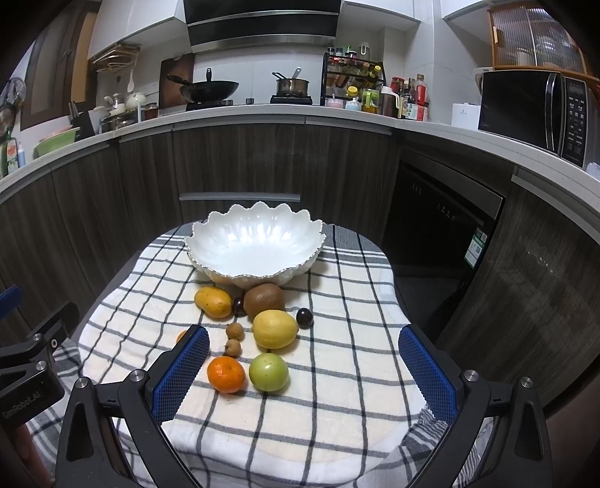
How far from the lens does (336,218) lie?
1.028m

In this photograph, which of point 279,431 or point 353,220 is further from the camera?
point 353,220

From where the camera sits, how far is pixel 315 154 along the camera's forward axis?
2.854ft

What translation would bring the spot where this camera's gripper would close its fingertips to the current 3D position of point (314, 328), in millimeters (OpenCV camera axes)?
(15, 70, 214)

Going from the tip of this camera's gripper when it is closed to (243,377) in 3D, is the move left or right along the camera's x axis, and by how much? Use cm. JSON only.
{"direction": "left", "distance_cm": 7.2}

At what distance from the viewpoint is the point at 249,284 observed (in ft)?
1.156

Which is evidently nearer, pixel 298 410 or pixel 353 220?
pixel 298 410

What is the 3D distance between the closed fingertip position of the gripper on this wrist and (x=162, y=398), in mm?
88

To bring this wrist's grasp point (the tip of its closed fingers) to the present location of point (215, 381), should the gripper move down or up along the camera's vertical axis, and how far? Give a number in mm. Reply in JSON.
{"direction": "down", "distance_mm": 104}

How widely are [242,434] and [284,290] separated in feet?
0.850

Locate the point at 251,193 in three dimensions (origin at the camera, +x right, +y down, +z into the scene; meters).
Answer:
(-0.229, -0.282, 0.968)

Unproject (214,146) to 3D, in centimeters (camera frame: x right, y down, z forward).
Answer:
(-37.6, -46.8, 84.1)

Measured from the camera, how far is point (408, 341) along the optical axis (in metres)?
0.095

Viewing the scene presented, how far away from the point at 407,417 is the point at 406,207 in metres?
0.729

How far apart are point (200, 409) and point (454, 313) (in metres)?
0.564

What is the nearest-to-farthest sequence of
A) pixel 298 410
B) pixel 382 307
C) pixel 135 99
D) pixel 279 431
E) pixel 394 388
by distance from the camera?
1. pixel 279 431
2. pixel 298 410
3. pixel 394 388
4. pixel 382 307
5. pixel 135 99

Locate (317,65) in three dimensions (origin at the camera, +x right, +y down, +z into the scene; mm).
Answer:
(84, -1157, 1037)

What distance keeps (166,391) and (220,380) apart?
191 millimetres

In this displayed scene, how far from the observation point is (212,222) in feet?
1.641

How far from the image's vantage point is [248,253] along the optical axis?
50.1 cm

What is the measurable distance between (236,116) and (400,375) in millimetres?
969

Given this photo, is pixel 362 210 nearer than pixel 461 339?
No

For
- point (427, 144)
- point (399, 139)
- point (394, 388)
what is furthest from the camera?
point (399, 139)

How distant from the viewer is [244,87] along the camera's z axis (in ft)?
3.659

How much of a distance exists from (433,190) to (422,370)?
0.658 metres

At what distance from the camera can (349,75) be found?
0.950 m

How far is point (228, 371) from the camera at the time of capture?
23.1 cm
